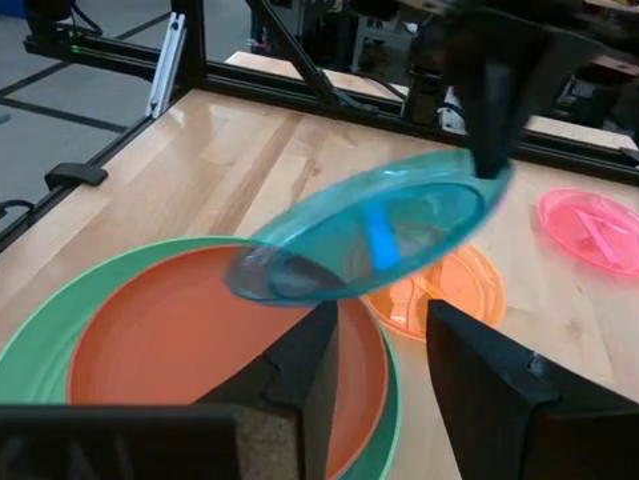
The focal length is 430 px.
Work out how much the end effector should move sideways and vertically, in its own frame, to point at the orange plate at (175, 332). 5.0 in left, then 4.3 in down
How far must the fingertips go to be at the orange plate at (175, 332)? 9.3 in
